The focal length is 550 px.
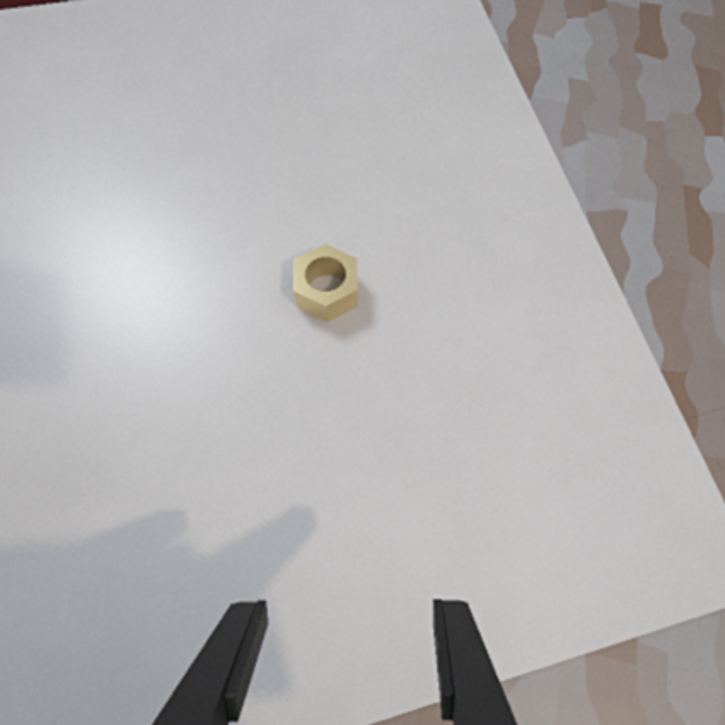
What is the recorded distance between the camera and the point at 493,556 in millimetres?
192

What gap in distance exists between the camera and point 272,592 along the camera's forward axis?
188mm

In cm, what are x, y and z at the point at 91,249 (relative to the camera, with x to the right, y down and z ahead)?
(-11.6, -4.7, 24.7)

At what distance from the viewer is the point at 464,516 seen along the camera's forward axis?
198 mm

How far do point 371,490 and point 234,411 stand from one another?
2.40 inches

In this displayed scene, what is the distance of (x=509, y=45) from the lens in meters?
0.303

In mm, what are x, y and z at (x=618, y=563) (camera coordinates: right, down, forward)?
(92, 73, 190)

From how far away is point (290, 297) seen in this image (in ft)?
0.777

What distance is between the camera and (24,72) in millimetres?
291

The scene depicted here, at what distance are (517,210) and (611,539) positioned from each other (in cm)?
15.0

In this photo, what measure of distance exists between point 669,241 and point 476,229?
9.0cm

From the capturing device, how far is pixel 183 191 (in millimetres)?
260

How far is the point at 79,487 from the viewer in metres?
0.204

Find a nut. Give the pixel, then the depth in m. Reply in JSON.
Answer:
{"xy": [324, 266], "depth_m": 0.236}
